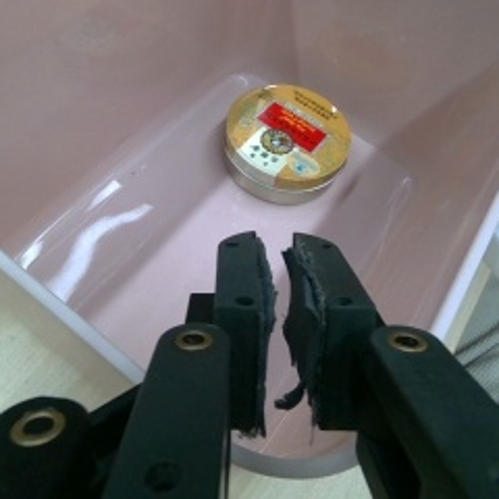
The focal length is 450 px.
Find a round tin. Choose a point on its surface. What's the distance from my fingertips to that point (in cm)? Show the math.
Where the fingertips would meet: at (275, 279), depth ≈ 11.4 cm
Round tin: at (287, 129), depth ≈ 24.2 cm
Ahead = object depth - fingertip depth = 24.2 - 11.4 = 12.8 cm
Right of the fingertips ≈ 1.8 cm
Down from the fingertips ≈ -7.2 cm
Total distance = √(ahead² + right² + down²) = √(12.8² + 1.8² + (-7.2)²) = 14.8 cm
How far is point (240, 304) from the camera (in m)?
0.084
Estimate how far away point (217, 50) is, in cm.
27.0
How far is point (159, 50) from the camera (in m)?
0.228
